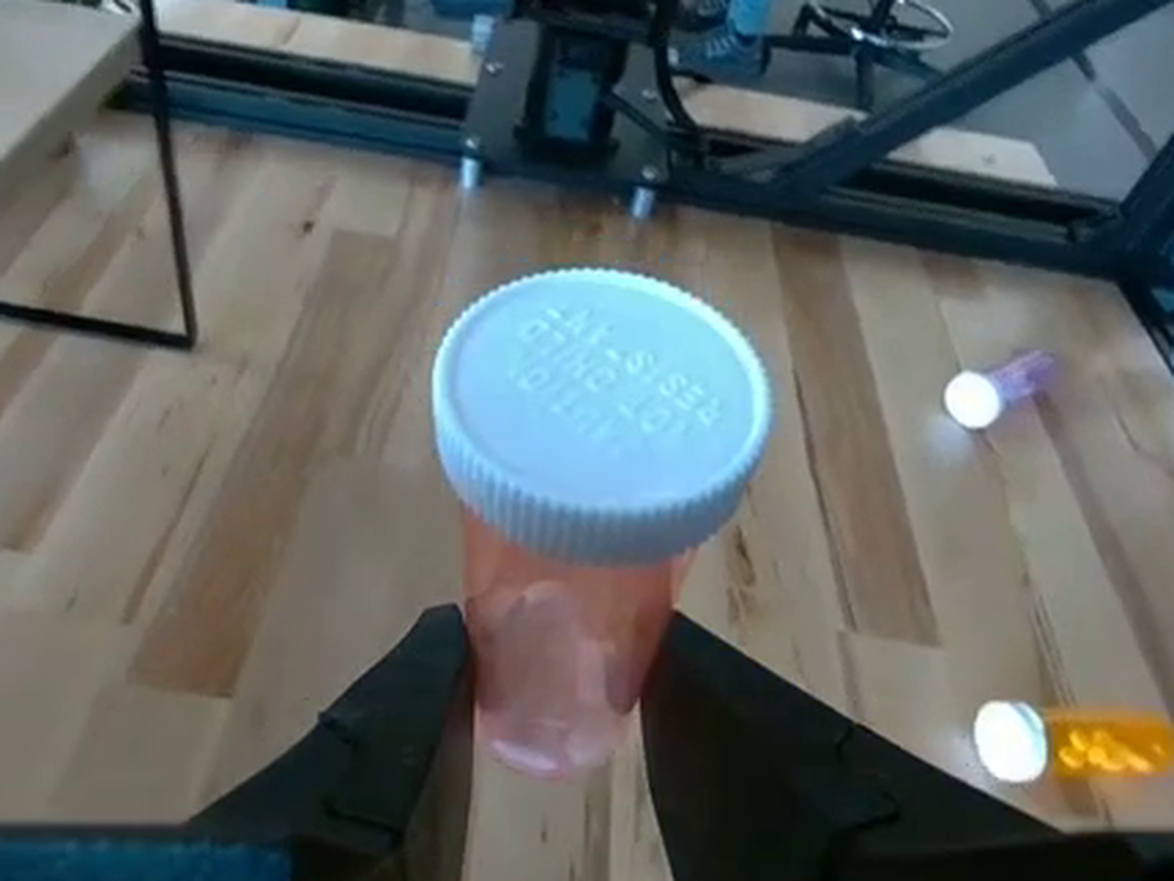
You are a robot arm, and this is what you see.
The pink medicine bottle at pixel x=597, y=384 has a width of 0.9 inches.
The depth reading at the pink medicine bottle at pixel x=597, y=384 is 2.8 inches.
